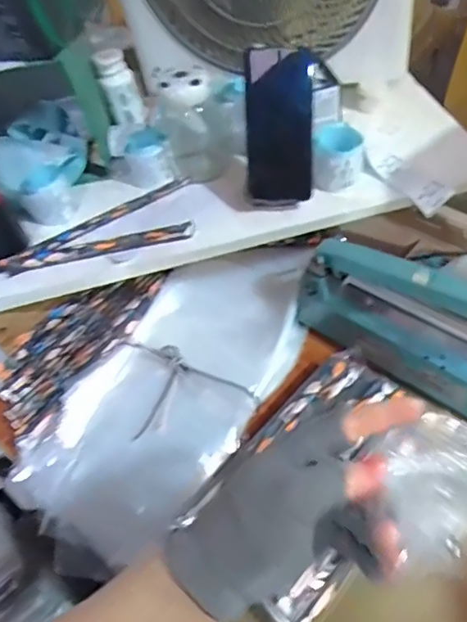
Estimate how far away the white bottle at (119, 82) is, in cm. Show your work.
Opposite edges: (106, 48), (134, 124)
Real span ≈ 11.7 cm
Apparent span = sqrt((134 - 106)^2 + (124 - 48)^2) = 81 px
Focal length ≈ 500 px
Distance from the camera = focal length * real span / apparent span = 500 * 11.7 / 81 = 72.2 cm
